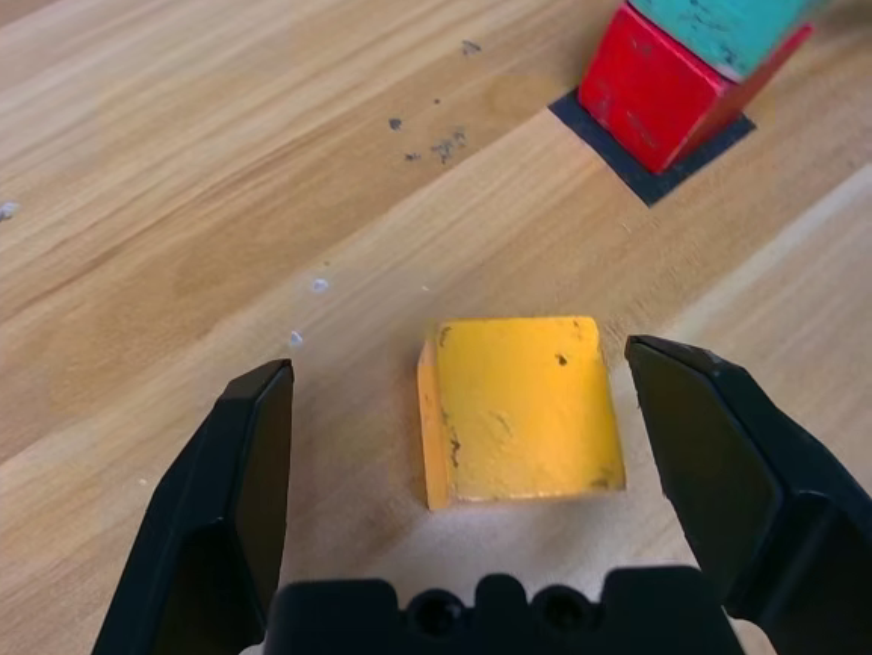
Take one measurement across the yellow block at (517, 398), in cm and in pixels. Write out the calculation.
Real size ~ 3.9 cm
Edges: (510, 320), (527, 496)
Size in pixels = sqrt((527 - 510)**2 + (496 - 320)**2) = 177 px
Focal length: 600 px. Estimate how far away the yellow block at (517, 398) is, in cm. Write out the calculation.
Distance = focal length * real size / size in pixels = 600 * 3.9 / 177 = 13.2 cm
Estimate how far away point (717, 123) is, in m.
0.185
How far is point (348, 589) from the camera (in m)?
0.062
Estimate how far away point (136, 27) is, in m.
0.207
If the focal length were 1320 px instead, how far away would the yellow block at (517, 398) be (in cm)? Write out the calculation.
Distance = focal length * real size / size in pixels = 1320 * 3.9 / 177 = 29.1 cm
